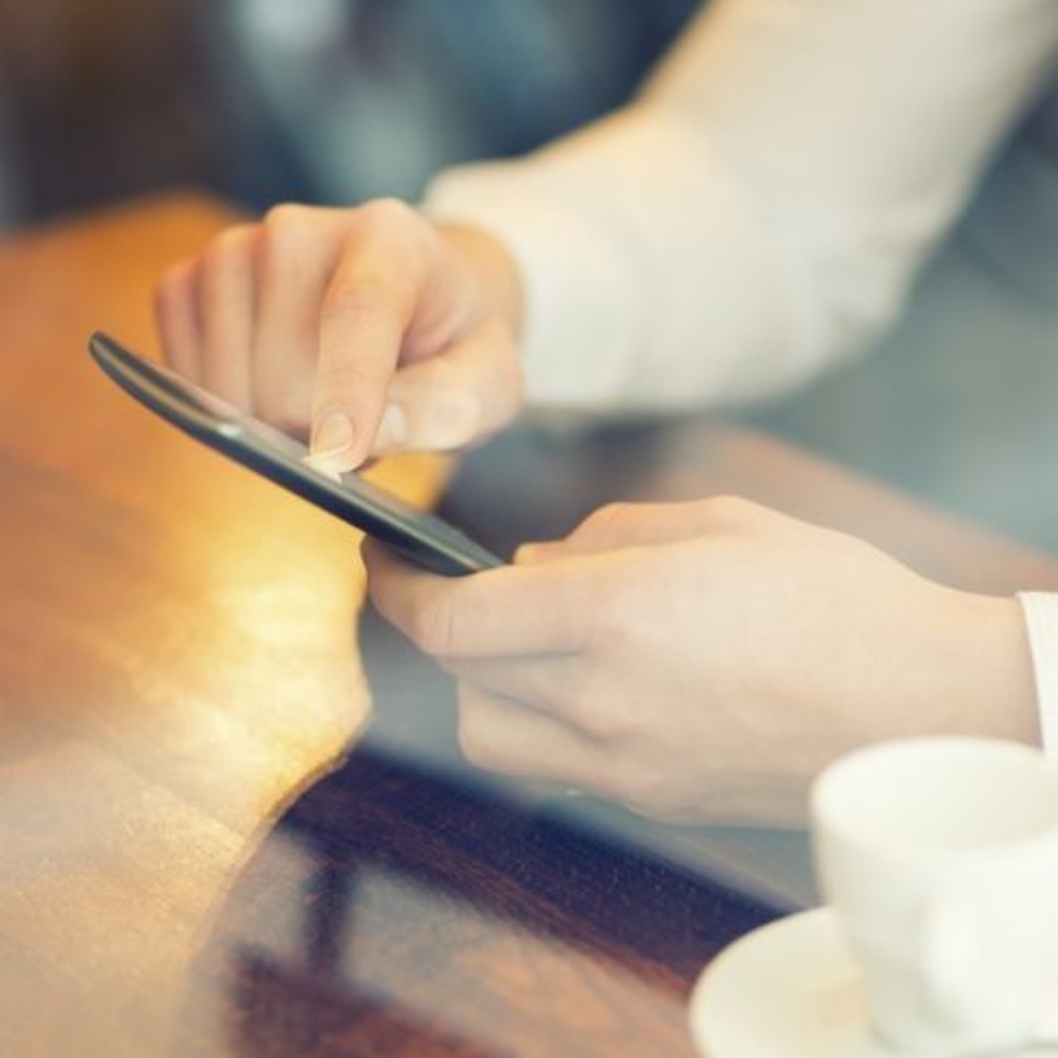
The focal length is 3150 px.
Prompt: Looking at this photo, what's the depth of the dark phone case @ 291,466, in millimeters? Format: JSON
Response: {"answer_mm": 739}

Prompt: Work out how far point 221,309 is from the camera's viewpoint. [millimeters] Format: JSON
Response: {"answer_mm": 930}

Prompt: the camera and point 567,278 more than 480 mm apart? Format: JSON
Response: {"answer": true}

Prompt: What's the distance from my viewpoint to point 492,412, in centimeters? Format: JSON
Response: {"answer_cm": 92.1}

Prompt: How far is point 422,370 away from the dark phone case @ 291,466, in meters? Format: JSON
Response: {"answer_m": 0.177}

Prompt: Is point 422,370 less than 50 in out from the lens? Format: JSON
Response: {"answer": true}

